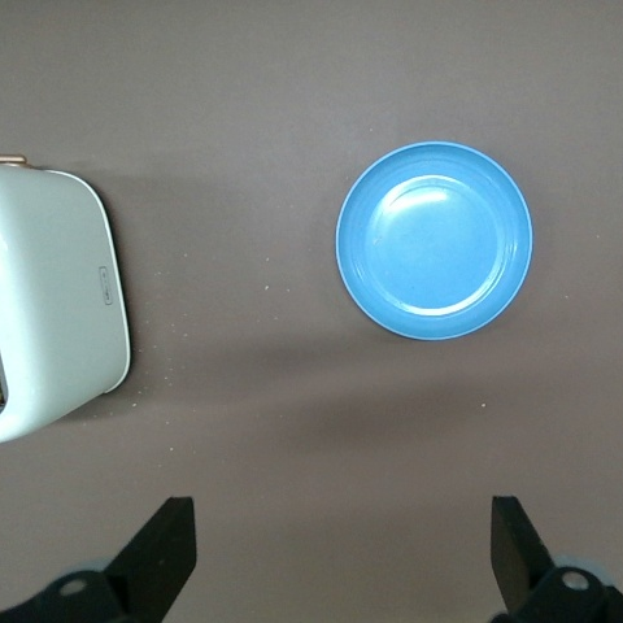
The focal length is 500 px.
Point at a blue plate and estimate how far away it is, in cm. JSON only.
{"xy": [435, 239], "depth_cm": 51.9}
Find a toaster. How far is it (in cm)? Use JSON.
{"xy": [34, 304], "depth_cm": 38.5}
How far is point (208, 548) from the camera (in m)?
0.58
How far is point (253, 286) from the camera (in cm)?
53.3
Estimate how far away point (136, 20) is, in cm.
48.7
